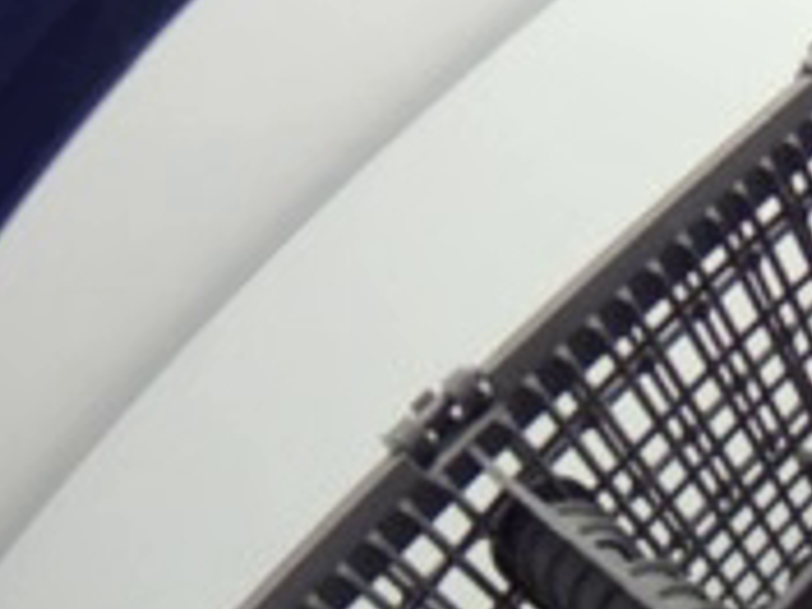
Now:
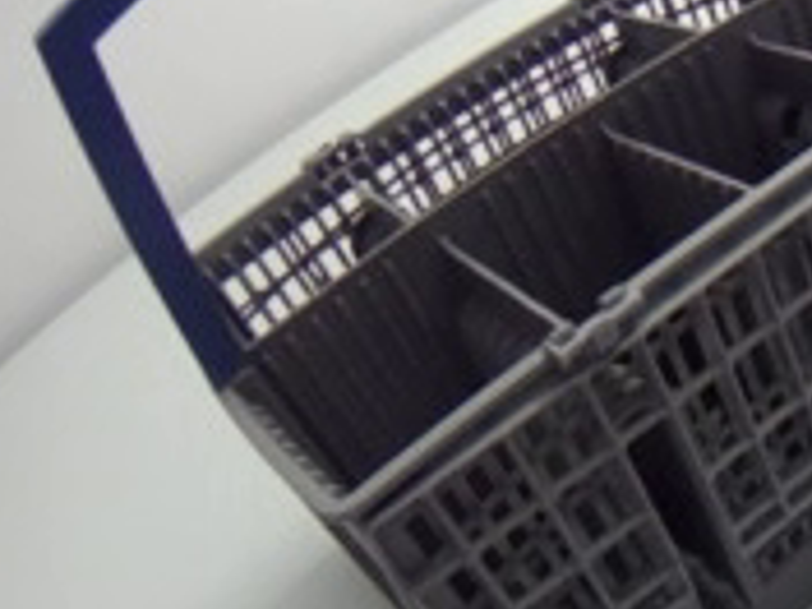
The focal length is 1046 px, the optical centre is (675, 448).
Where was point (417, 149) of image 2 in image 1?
[588, 381]
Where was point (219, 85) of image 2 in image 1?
[175, 198]
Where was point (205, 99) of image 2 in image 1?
[161, 219]
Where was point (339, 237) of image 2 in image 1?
[472, 552]
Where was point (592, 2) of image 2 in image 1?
out of view
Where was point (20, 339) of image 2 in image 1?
out of view
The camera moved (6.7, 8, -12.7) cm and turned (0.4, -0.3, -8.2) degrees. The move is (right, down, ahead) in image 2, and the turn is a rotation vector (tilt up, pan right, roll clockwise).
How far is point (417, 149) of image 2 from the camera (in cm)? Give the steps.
In image 1: (588, 381)
Lens distortion: too large to triangulate
Estimated depth: about 30.2 cm
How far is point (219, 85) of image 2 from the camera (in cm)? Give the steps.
In image 1: (175, 198)
Lens distortion: too large to triangulate
Estimated depth: about 62.4 cm
